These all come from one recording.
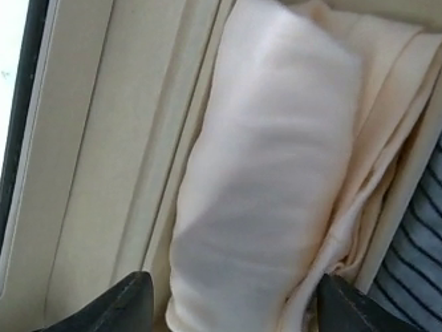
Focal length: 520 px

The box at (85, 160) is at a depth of 0.16 meters.
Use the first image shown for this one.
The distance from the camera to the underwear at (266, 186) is 0.14 meters.
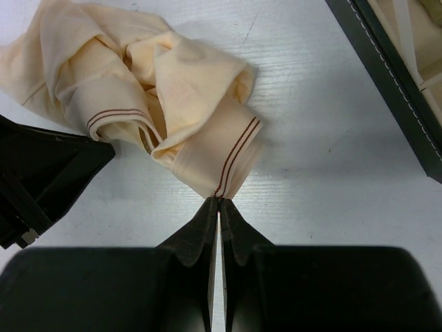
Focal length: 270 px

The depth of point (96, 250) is 0.03 meters.
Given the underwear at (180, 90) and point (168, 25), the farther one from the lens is point (168, 25).
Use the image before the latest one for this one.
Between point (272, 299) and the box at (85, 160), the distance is 0.07 meters.
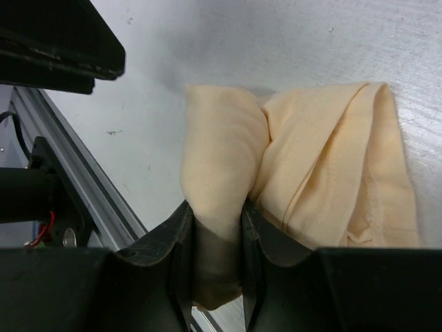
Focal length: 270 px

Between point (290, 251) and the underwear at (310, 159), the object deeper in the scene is the underwear at (310, 159).
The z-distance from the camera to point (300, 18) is 0.14 meters.
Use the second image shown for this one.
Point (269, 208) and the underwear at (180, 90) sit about 0.11 meters from each other.
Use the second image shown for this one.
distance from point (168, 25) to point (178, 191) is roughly 0.13 meters
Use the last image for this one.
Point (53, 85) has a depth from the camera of 0.15 meters.
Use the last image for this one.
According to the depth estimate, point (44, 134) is 0.38 meters from the camera.
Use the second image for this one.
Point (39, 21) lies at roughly 0.20 meters from the camera.
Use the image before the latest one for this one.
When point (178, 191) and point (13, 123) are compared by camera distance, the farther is point (178, 191).
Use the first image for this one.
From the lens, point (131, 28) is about 0.15 meters away.
